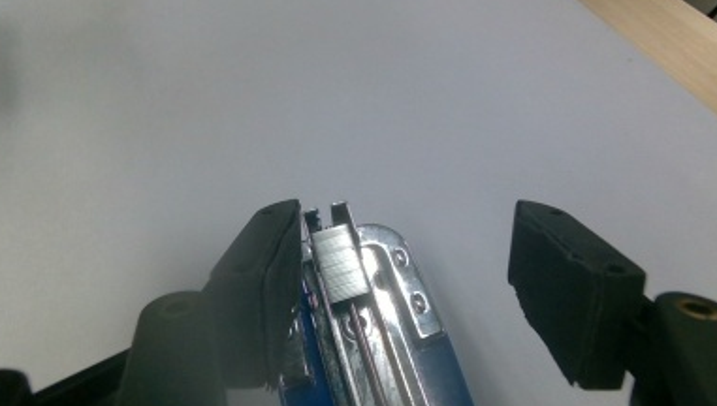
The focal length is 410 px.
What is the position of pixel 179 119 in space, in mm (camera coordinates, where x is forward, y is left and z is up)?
(208, 90, 42)

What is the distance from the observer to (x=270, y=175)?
0.608 ft

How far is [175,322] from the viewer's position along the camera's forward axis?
6.1 cm

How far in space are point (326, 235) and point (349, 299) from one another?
0.020 meters

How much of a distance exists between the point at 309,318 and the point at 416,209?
0.069 m

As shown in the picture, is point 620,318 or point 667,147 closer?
point 620,318

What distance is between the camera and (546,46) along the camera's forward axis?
22.9cm

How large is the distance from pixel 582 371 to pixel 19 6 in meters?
0.365

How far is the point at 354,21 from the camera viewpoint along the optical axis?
249 millimetres

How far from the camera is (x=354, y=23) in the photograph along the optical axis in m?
0.248

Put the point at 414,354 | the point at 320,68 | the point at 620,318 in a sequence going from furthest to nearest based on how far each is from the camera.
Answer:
1. the point at 320,68
2. the point at 414,354
3. the point at 620,318

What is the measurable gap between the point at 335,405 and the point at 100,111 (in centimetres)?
19.2

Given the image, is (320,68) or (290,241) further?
(320,68)

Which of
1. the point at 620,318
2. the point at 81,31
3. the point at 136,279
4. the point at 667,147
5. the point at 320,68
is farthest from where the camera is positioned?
the point at 81,31

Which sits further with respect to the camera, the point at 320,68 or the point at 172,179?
the point at 320,68

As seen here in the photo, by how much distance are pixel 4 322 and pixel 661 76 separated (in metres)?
0.317

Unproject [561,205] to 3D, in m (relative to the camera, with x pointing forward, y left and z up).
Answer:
(0.170, -0.086, -0.001)

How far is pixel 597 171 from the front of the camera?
7.04 inches

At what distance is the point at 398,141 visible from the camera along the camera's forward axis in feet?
0.635

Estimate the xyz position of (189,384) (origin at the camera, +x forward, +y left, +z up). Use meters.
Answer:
(0.050, 0.021, -0.022)

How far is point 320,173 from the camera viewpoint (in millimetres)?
185

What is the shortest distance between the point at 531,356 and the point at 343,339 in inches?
2.66

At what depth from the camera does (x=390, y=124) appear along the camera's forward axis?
0.656 feet
